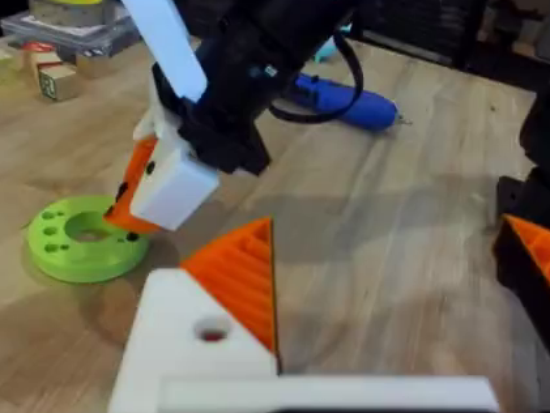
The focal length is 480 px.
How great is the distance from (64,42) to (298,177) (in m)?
0.372

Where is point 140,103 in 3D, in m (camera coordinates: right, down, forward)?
(-0.166, -0.127, 0.589)

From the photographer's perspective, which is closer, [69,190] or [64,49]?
[69,190]

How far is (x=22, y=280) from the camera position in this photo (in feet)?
1.128

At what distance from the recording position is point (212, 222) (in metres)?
0.431

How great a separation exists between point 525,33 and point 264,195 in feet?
4.950

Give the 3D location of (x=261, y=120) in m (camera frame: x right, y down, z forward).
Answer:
(-0.017, -0.108, 0.604)

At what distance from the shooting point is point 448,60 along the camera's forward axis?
1.559m

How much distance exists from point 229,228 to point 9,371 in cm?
20.1

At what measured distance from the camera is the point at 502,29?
1.606 meters

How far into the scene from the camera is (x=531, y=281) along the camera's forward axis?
0.476 feet

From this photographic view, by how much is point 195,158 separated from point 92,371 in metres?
0.148

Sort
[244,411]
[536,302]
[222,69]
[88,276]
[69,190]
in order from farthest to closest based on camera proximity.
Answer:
[69,190] → [88,276] → [222,69] → [536,302] → [244,411]

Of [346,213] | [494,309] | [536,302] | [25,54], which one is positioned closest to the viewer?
[536,302]

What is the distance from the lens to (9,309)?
323 mm

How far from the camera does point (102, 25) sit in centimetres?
68.0

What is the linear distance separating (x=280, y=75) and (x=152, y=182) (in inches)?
3.99

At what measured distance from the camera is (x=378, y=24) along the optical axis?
64.60 inches

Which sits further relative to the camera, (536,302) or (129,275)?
(129,275)

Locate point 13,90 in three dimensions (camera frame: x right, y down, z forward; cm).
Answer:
(-30.7, -13.6, 56.1)

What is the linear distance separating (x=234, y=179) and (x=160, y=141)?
0.637 ft

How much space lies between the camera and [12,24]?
644 mm

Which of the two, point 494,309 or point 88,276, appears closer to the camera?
point 88,276
